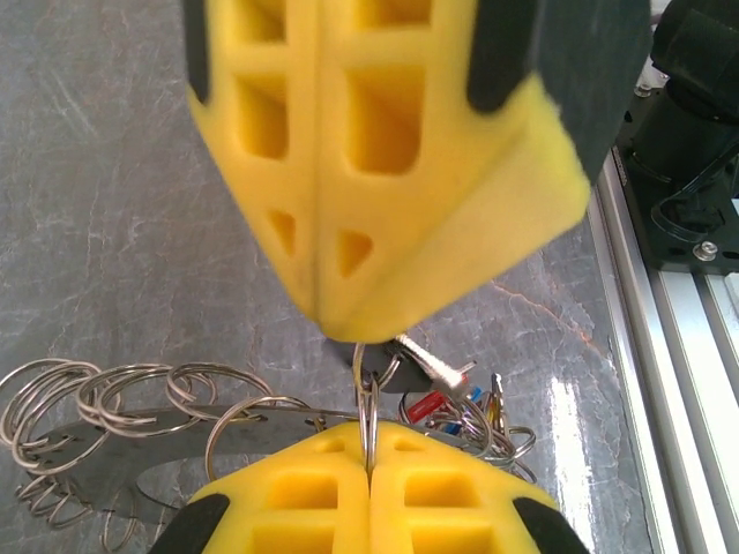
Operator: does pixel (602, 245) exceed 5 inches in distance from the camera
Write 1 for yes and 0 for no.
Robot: 1
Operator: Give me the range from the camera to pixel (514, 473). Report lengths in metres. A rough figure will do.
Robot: Roughly 0.23 metres from the viewpoint.
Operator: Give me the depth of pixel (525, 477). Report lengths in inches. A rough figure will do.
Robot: Estimated at 9 inches.
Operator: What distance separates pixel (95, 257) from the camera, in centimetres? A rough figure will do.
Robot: The depth is 32 centimetres.
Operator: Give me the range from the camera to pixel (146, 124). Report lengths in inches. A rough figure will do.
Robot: Roughly 16 inches from the viewpoint.
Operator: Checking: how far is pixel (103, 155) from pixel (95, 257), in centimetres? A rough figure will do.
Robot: About 11 centimetres.
